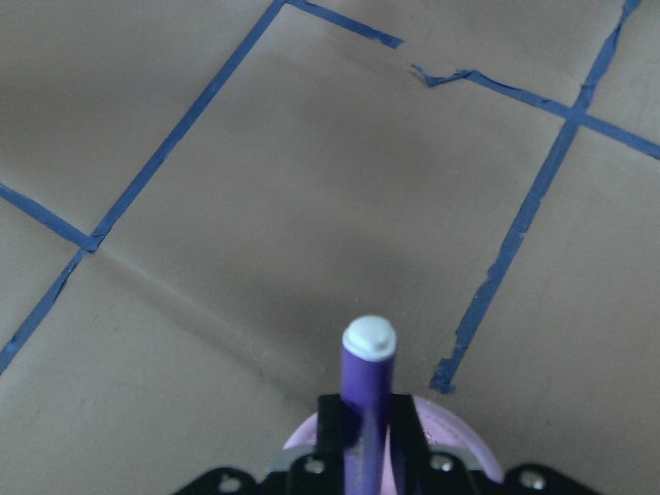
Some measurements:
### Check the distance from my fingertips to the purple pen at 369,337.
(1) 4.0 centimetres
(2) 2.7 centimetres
1

